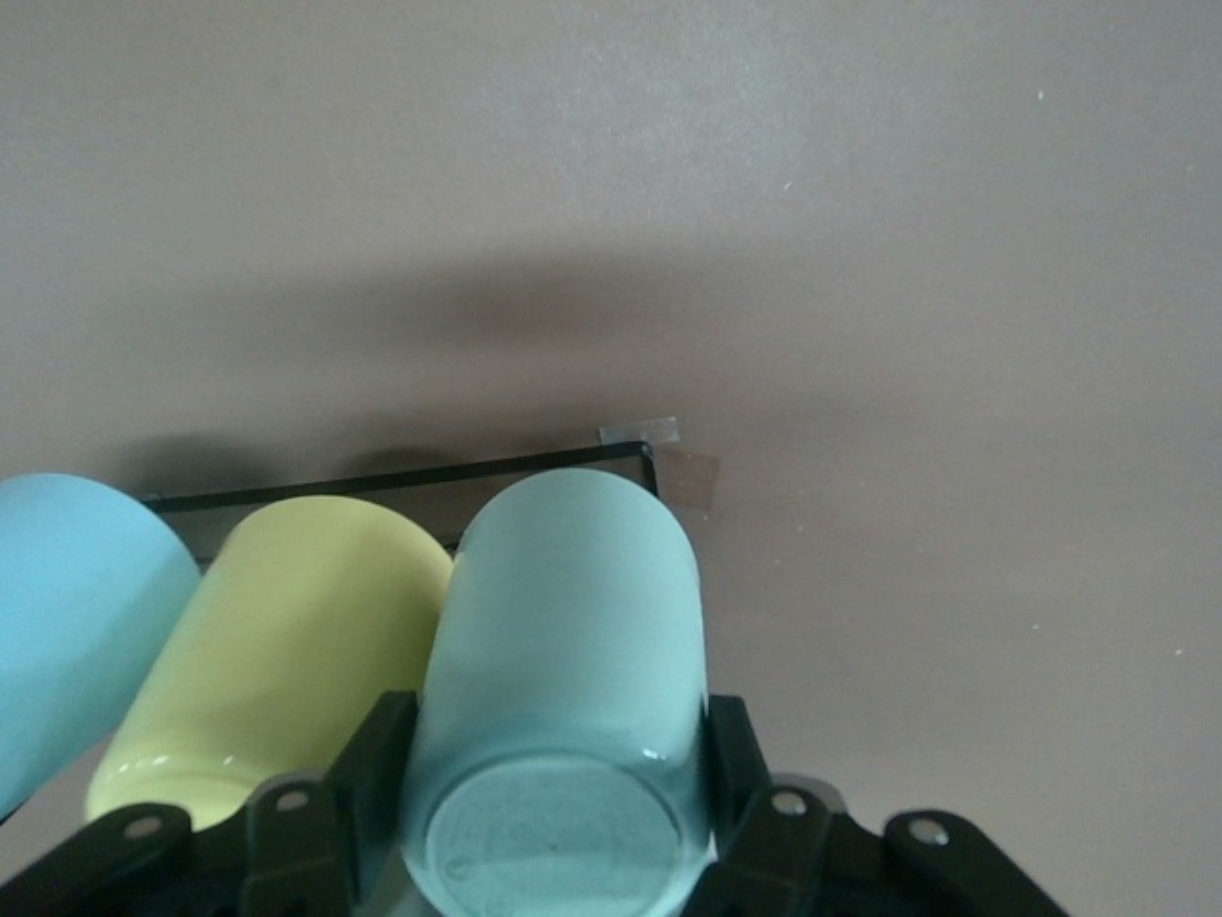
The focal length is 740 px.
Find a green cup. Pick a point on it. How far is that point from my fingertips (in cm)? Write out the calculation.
Where the fingertips would meet: at (567, 730), depth ≈ 16.4 cm
Green cup: at (564, 631), depth ≈ 13.8 cm
Ahead = object depth - fingertip depth = 13.8 - 16.4 = -2.6 cm
Right of the fingertips ≈ 0.1 cm
Down from the fingertips ≈ -2.8 cm
Distance = √(ahead² + right² + down²) = √((-2.6)² + 0.1² + (-2.8)²) = 3.8 cm
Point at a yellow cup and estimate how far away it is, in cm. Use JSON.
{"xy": [287, 650], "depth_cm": 16.6}
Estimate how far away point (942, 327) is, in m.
0.277
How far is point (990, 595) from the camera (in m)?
0.316
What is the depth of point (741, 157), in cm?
25.5
